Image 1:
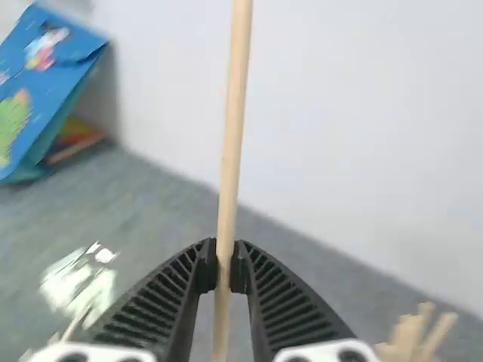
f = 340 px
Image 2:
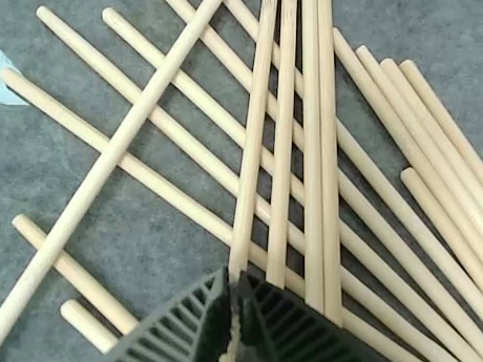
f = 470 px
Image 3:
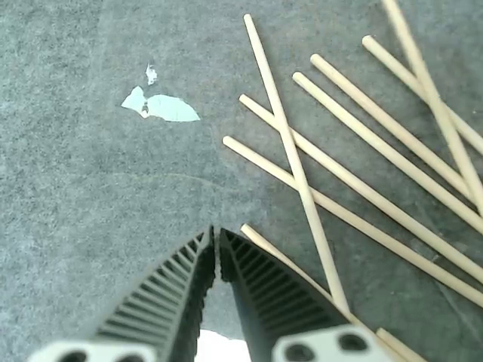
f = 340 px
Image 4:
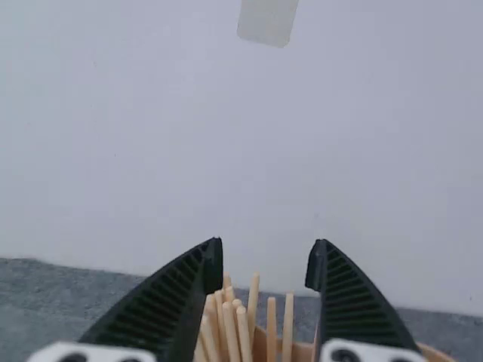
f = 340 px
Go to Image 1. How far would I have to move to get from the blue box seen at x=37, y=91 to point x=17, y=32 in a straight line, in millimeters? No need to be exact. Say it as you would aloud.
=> One hundred eleven millimetres.
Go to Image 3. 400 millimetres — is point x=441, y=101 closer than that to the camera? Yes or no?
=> Yes.
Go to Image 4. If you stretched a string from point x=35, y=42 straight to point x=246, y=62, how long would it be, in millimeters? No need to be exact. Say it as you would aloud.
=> Two hundred thirty-four millimetres.
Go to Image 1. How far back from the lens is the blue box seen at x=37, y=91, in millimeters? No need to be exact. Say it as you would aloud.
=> Four hundred ninety-three millimetres.
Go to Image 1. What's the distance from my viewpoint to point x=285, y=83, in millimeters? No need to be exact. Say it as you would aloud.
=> Four hundred twenty-six millimetres.
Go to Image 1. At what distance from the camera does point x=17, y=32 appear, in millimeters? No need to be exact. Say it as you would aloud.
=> Five hundred fourteen millimetres.
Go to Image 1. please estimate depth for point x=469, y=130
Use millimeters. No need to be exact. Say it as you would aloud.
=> Three hundred fifty-six millimetres.
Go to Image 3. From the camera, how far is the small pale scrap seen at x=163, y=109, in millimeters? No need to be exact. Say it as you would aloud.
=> One hundred ninety-six millimetres.
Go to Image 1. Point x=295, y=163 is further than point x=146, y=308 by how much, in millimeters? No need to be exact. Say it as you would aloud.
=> Three hundred eighty-nine millimetres.
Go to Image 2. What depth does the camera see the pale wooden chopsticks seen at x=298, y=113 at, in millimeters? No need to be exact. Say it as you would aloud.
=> One hundred sixty-six millimetres.
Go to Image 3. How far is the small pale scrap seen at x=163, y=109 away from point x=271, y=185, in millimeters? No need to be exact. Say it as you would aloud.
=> Seventy-eight millimetres.
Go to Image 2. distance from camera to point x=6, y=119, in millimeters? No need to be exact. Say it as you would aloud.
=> One hundred sixty millimetres.
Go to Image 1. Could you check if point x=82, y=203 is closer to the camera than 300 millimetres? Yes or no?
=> No.
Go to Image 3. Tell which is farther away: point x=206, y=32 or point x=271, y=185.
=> Point x=206, y=32.
